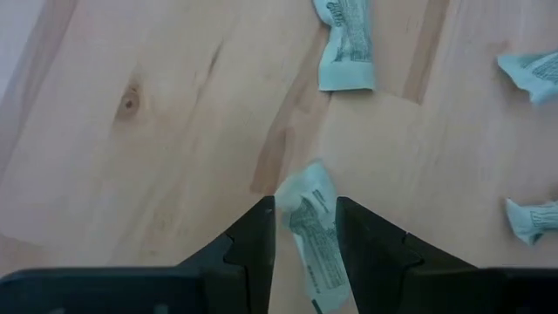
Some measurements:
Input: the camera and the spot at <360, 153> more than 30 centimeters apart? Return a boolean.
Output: false
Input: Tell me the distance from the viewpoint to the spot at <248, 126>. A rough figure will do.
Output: I'd estimate 13 centimeters.
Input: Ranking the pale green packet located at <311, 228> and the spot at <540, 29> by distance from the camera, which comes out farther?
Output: Farther: the spot at <540, 29>
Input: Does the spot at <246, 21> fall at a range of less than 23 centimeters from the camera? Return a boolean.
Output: true
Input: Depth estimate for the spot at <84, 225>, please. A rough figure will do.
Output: Somewhere near 12 centimeters.
